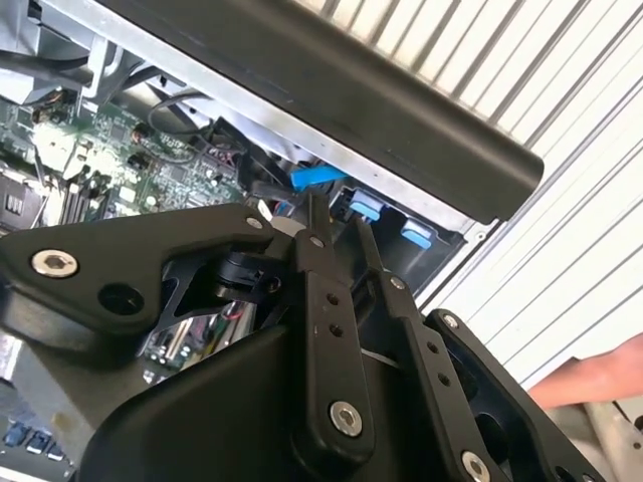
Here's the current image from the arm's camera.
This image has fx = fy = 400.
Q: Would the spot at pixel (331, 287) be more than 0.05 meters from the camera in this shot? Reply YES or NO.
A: YES
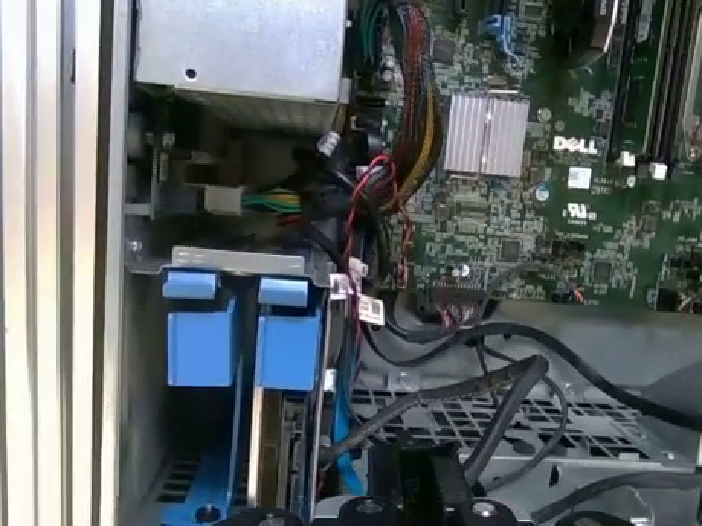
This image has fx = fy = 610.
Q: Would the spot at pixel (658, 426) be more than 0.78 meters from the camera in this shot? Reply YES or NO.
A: NO
